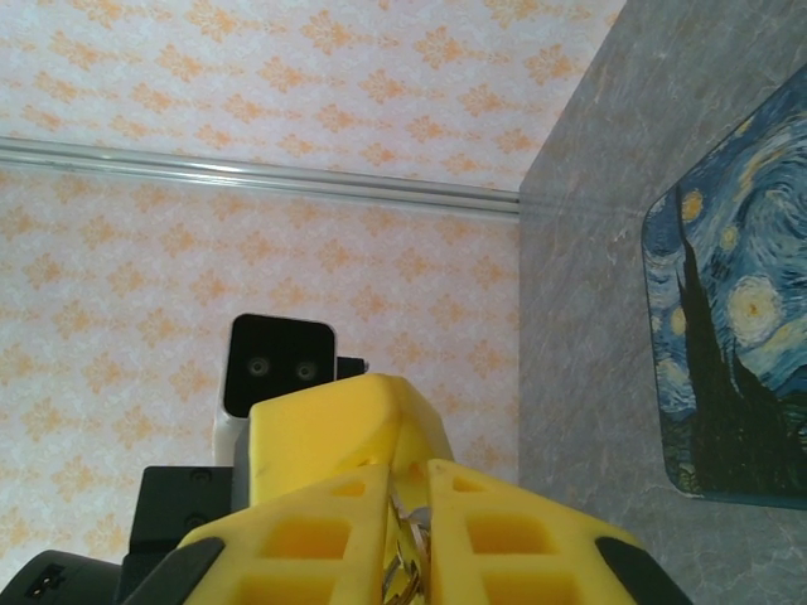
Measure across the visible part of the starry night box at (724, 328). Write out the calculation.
True span ~ 12.9 cm
Opposite edges: (724, 140), (724, 499)
Span in pixels = 499 - 140 = 359 px
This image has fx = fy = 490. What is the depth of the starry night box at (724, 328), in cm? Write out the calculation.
Depth = focal length * true span / span in pixels = 490 * 12.9 / 359 = 17.6 cm
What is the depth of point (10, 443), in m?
0.673
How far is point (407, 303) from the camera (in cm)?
76.8
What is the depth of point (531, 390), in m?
0.612
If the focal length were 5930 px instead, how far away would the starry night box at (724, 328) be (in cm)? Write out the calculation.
Depth = focal length * true span / span in pixels = 5930 * 12.9 / 359 = 213.1 cm
